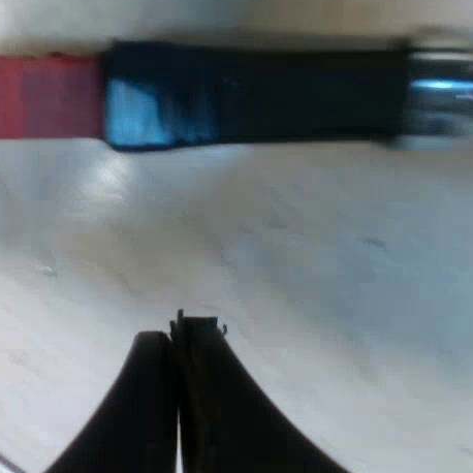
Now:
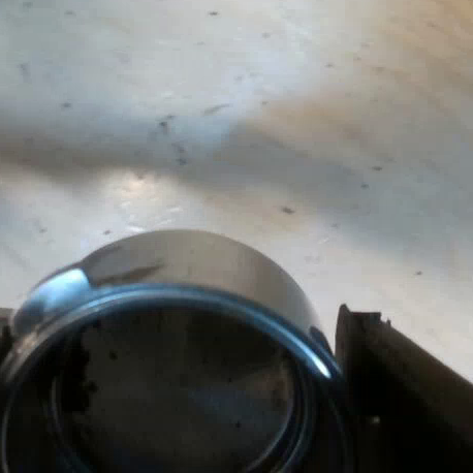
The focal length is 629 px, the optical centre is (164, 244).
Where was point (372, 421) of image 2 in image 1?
on the gripper
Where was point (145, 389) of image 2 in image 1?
out of view
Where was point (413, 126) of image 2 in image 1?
out of view
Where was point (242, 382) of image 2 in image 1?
out of view
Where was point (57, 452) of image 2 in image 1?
out of view
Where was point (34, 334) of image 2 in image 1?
moved
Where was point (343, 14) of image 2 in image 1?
out of view
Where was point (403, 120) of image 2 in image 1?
out of view
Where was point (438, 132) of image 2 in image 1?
out of view
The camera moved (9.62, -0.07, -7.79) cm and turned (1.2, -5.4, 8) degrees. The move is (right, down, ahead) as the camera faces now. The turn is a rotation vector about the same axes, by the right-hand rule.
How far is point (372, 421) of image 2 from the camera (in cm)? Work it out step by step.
Match in image 1: it moves with the camera, so can't triangulate
Estimated depth ≈ 10.2 cm
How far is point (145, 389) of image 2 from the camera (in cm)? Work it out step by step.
Match in image 1: out of view, so can't triangulate
Estimated depth ≈ 13.0 cm
